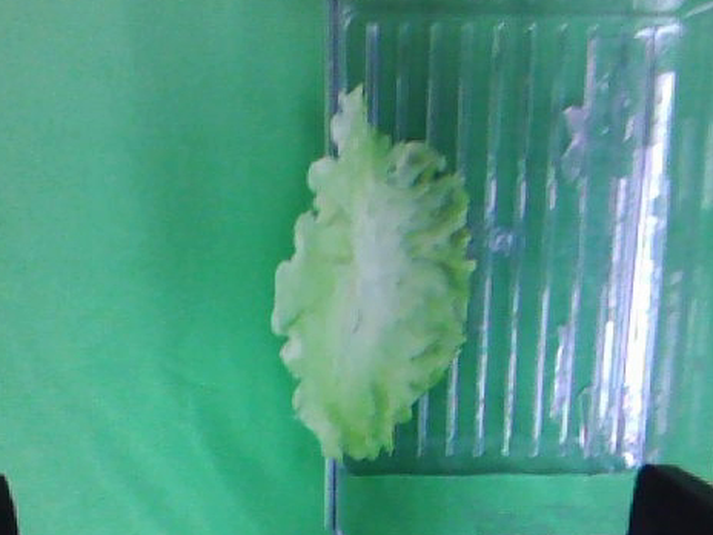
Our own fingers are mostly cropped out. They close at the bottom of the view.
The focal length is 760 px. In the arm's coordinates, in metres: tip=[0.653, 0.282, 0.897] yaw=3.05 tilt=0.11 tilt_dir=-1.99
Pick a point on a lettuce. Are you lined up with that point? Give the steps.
Lettuce: pixel (372, 289)
Spot straight below the gripper: (306, 367)
Gap right in the picture ≈ 0.024 m
Gap up in the picture ≈ 0.009 m
Picture right, in the arm's axes = (cos(yaw), sin(yaw)) = (cos(3.05), sin(3.05)) = (-0.996, 0.091)
Picture up, in the arm's axes = (-sin(yaw), cos(yaw)) = (-0.091, -0.996)
Move = gap right · picture right + gap up · picture up = 0.024 · (-0.996, 0.091) + 0.009 · (-0.091, -0.996) = (-0.025, -0.007) m
Goal = tip + move = (0.653, 0.282) + (-0.025, -0.007) = (0.628, 0.275) m
Length of the move = √((-0.025)² + (-0.007)²) = 0.026 m
Lined up (within 0.02 m)? 0.026 ≥ 0.02, so no
